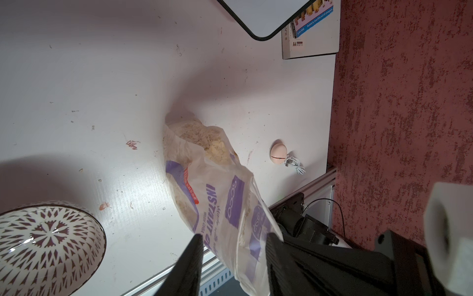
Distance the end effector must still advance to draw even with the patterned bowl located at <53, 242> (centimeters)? 7.4
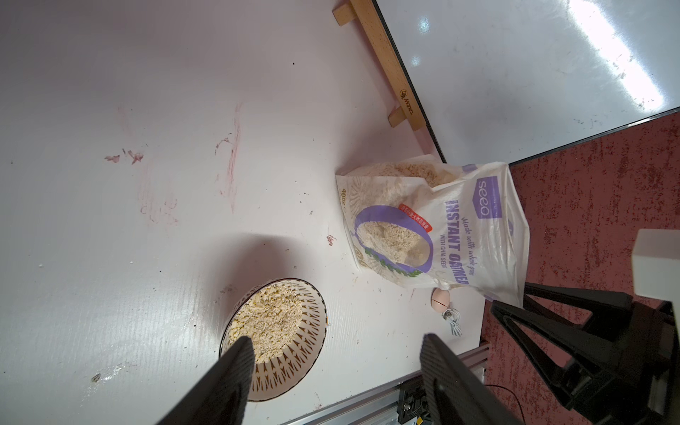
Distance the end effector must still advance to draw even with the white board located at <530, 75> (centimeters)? 28.2
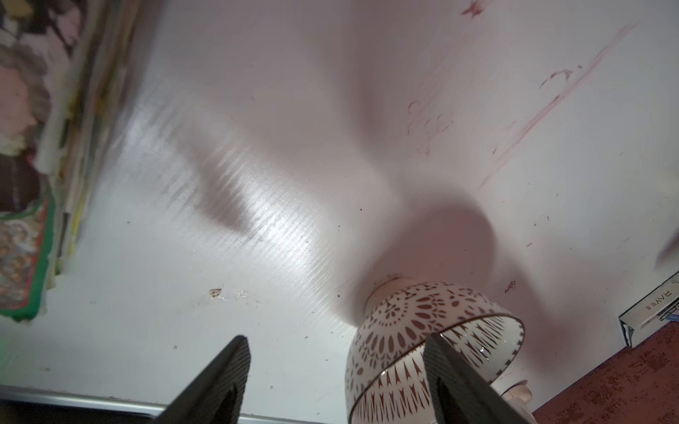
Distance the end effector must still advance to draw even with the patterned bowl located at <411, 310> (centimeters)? 2.9
